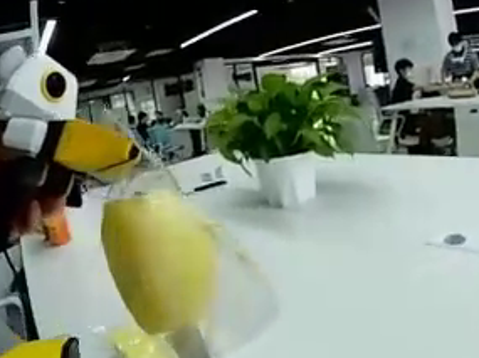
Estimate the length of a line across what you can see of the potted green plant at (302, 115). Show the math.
True size ≈ 27.4 cm
Edges: (254, 163), (334, 84)
Size in the image = √((334 − 254)² + (163 − 84)²) = 112 px
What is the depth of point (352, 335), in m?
0.38
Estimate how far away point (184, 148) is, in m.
5.84
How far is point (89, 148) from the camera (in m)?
0.18
